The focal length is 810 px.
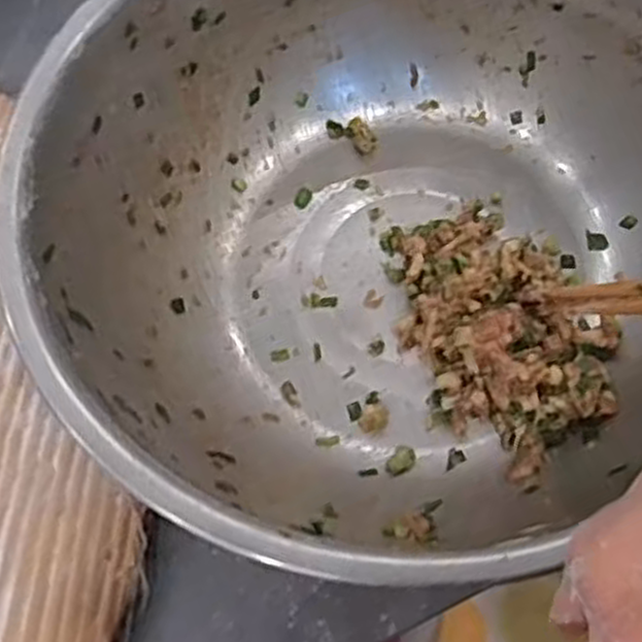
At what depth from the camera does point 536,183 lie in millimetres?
375

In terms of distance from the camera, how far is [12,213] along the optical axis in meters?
0.270

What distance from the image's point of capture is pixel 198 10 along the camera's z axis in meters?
0.336

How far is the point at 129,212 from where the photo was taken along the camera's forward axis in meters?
0.336

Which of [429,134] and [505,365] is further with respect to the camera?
[429,134]

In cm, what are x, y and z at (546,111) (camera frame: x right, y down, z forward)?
(10.8, -10.1, 37.0)

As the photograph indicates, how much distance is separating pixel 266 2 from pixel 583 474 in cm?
23.5

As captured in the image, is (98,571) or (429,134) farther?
(429,134)

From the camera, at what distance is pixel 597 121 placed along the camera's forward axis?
0.356 metres

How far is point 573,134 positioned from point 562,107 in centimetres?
1.4

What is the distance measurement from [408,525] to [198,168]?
18.0 centimetres

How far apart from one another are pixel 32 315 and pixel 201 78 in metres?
0.143

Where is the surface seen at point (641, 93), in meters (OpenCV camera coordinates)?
(0.141, -0.101, 0.333)

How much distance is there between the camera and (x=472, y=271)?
1.094ft

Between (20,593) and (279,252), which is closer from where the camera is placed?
(20,593)

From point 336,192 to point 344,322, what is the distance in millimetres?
65

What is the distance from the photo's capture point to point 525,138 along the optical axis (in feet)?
1.247

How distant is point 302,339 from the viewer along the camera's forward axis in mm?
350

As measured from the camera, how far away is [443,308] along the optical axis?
33.6cm

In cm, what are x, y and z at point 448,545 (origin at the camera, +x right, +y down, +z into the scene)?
(4.2, 7.1, 27.0)

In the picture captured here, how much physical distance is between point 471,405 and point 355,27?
7.17 inches
